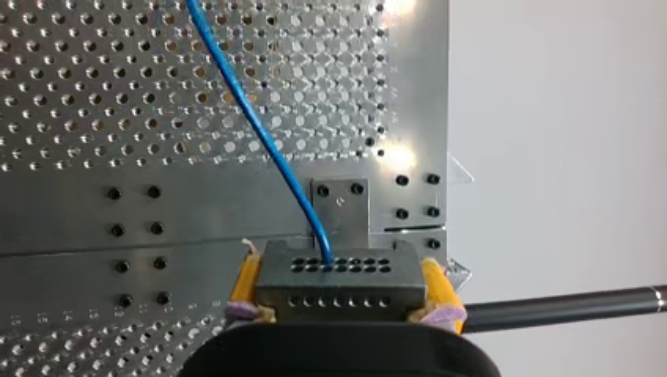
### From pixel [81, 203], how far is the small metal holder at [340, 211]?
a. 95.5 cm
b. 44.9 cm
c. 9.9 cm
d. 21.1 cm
d. 21.1 cm

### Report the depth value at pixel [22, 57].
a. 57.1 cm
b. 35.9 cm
b. 35.9 cm

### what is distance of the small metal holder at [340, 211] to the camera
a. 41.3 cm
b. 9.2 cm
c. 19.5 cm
a. 41.3 cm

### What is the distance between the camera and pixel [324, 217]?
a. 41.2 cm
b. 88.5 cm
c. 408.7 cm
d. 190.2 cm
a. 41.2 cm

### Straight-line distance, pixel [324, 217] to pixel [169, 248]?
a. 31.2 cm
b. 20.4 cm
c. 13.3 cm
c. 13.3 cm

